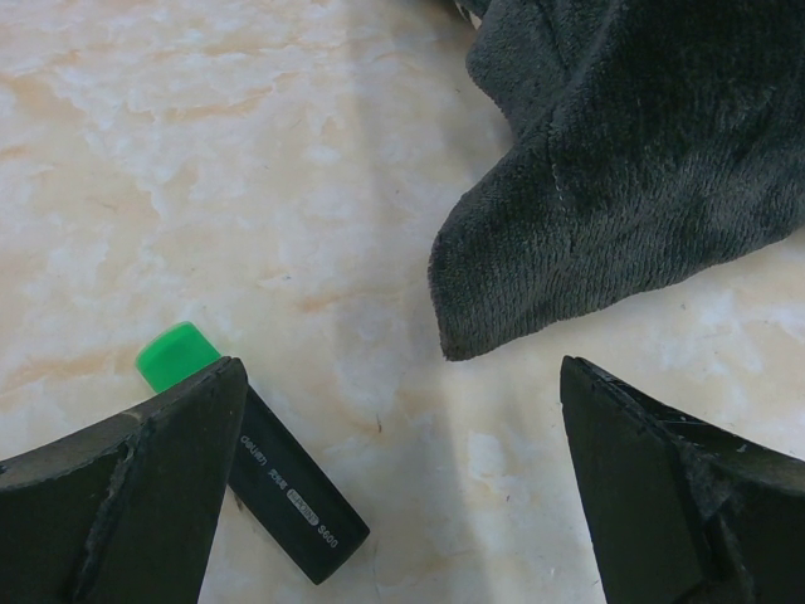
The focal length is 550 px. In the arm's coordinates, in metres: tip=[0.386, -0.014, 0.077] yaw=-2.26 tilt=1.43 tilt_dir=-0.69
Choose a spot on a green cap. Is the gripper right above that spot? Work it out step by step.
Green cap: at (179, 352)
Spot straight below the gripper: (407, 443)
Offset right in the image ≈ -0.085 m
Offset up in the image ≈ 0.029 m
Image right, in the arm's axes = (cos(yaw), sin(yaw)) = (cos(-2.26), sin(-2.26)) = (-0.636, -0.772)
Image up, in the arm's axes = (-sin(yaw), cos(yaw)) = (0.772, -0.636)
Move = offset right × image right + offset up × image up = -0.085 × (-0.636, -0.772) + 0.029 × (0.772, -0.636) = (0.076, 0.047) m
Target = tip + move = (0.386, -0.014) + (0.076, 0.047) = (0.462, 0.033) m
Length of the move = √(0.076² + 0.047²) = 0.089 m
Lined up (within 0.02 m)? 0.089 ≥ 0.02, so no
